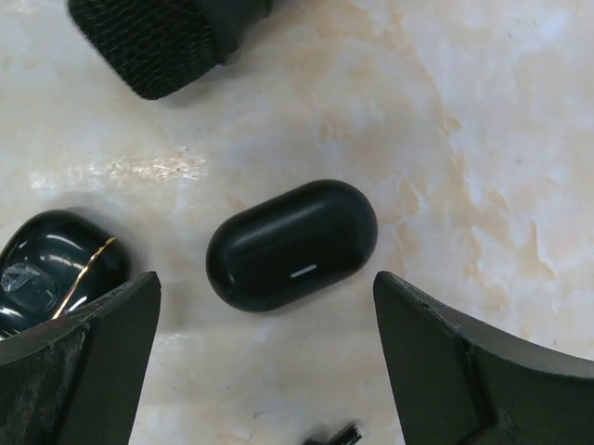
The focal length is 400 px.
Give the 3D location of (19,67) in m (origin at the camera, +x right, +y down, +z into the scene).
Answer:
(-0.104, -0.059, 0.145)

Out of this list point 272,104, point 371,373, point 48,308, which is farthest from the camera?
point 371,373

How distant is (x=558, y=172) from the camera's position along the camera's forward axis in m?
0.177

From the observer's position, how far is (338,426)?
0.591 feet

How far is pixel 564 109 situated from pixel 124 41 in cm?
17.3

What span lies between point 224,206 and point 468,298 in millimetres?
113

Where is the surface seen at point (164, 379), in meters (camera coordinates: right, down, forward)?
(-0.057, 0.067, 0.168)

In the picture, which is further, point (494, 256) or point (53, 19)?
point (494, 256)

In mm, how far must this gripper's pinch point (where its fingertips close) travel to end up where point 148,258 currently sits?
51

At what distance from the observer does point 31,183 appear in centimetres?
15.1

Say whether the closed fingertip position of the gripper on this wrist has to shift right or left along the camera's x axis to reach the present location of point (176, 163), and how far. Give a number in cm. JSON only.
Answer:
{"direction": "left", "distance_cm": 3.6}

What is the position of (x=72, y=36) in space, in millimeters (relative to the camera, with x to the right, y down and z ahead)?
(-84, -70, 146)

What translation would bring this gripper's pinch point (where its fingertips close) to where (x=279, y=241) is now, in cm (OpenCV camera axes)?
(0.5, -1.5, -0.6)

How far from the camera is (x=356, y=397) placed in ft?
0.588

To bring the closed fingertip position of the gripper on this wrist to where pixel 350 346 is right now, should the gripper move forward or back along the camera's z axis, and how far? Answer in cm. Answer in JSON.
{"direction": "forward", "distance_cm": 2.7}

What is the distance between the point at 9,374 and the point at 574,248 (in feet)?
0.684

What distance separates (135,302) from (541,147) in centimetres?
17.2

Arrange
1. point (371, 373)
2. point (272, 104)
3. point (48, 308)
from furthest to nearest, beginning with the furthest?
point (371, 373)
point (272, 104)
point (48, 308)

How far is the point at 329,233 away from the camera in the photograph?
5.71 inches

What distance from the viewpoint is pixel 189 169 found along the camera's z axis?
0.517 feet

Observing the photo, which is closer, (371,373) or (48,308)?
(48,308)

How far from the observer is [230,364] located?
170 mm

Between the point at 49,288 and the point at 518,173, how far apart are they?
0.623 ft

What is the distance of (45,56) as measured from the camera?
0.146 m

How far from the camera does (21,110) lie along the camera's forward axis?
14.7 cm

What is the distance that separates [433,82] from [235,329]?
131mm
